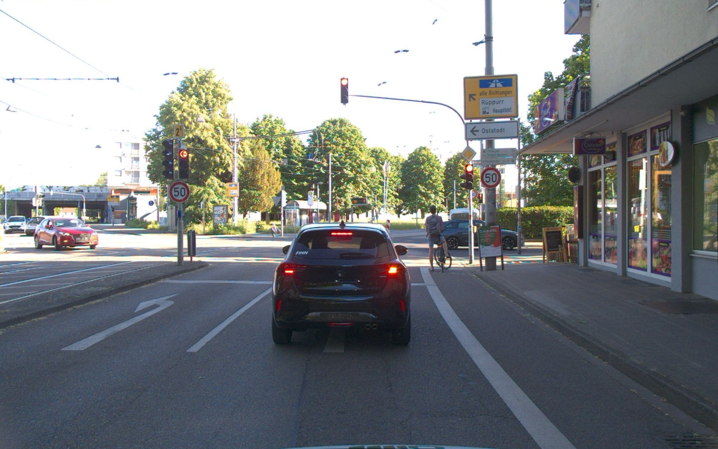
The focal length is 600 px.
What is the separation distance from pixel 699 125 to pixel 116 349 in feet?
32.0

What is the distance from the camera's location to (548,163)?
4055 centimetres

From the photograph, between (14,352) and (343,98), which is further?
(343,98)

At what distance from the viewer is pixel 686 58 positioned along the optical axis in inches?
290

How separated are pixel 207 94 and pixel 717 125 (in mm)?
56716

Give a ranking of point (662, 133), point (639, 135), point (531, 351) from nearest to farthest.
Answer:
point (531, 351) < point (662, 133) < point (639, 135)

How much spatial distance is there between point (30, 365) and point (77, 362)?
440 mm

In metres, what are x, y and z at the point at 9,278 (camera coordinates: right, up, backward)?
(-8.85, -1.37, -15.03)

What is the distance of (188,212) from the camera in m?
63.0

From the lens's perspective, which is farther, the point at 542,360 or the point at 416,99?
the point at 416,99

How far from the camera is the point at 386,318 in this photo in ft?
22.8

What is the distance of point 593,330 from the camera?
302 inches

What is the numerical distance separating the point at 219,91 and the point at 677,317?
56077mm

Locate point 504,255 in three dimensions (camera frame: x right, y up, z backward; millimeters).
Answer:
(5601, -1321, -24280)

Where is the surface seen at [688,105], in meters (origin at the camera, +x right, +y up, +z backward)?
(5.68, 1.93, -10.59)

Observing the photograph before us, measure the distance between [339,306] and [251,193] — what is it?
56.5 m

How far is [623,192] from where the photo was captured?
13.8 m

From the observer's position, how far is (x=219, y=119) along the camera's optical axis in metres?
60.6

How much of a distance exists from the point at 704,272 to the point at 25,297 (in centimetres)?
1235

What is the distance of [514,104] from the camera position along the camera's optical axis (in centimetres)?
1741

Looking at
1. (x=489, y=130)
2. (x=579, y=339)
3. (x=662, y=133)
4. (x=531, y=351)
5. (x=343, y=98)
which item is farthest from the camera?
(x=343, y=98)

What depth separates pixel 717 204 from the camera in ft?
34.9

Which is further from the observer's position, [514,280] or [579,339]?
[514,280]
